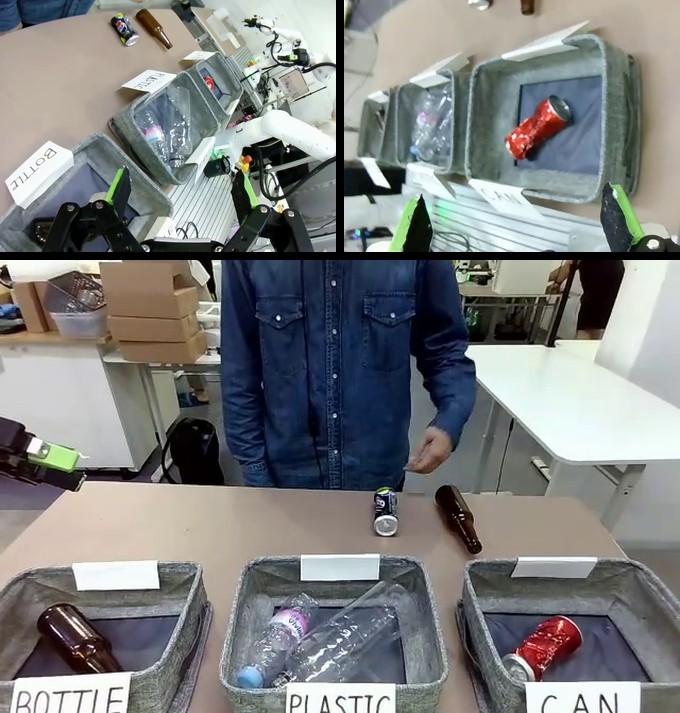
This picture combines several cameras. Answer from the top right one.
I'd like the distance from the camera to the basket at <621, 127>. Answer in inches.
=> Roughly 16.3 in.
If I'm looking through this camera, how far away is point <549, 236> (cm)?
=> Maybe 73.2 cm.
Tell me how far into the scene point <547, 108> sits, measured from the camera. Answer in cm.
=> Roughly 52.3 cm.
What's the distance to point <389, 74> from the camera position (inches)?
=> 45.0 in from the camera.
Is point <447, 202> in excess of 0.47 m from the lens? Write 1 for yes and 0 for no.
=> 1
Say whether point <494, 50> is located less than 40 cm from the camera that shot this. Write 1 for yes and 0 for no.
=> 0
